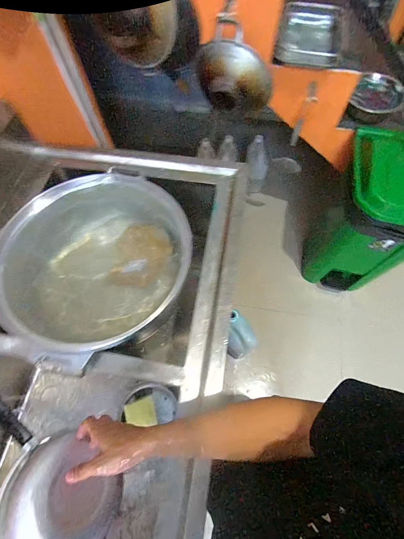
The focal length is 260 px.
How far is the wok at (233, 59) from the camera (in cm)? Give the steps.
Opposite edges: (216, 19), (269, 101)
Real size ≈ 31.5 cm
Apparent size = √((269 − 216)² + (101 − 19)²) = 98 px
Distance from the camera = focal length × real size / apparent size = 260 × 31.5 / 98 = 83.6 cm
